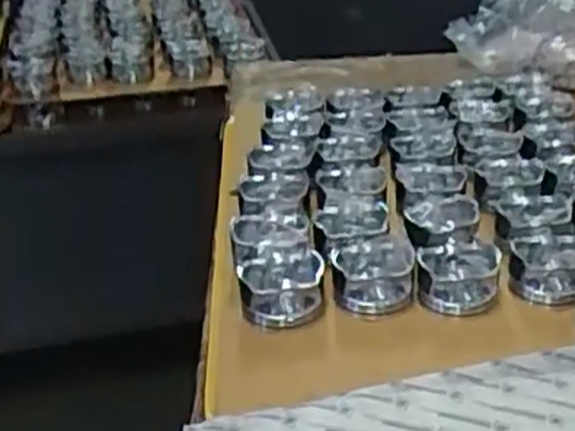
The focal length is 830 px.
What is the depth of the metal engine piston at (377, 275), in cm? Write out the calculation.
Edge pixels: (329, 262), (415, 262)
True span ≈ 8.7 cm
Span in the image = 415 - 329 = 86 px
Distance = focal length × true span / span in the image = 830 × 8.7 / 86 = 84.0 cm
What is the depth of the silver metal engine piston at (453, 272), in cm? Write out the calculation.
Edge pixels: (417, 276), (499, 276)
True span ≈ 8.3 cm
Span in the image = 499 - 417 = 82 px
Distance = focal length × true span / span in the image = 830 × 8.3 / 82 = 84.0 cm
